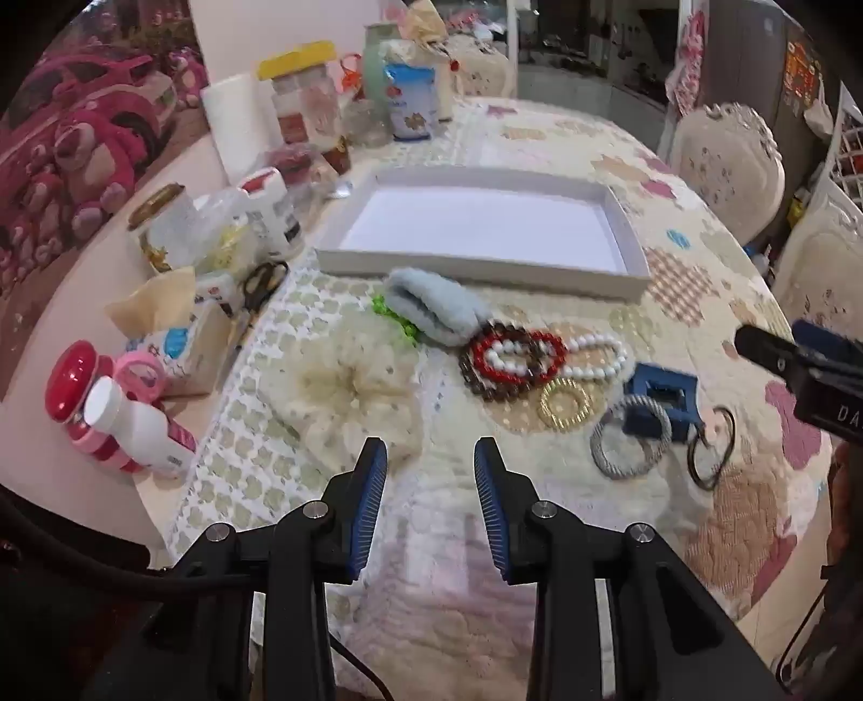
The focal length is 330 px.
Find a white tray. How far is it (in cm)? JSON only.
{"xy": [480, 225], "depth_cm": 36.2}
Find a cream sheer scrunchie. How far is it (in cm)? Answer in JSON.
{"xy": [343, 387], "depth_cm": 22.7}
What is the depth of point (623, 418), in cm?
22.3
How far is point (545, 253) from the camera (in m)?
0.327
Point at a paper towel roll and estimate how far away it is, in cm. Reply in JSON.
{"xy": [232, 120], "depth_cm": 31.7}
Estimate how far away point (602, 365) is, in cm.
25.0
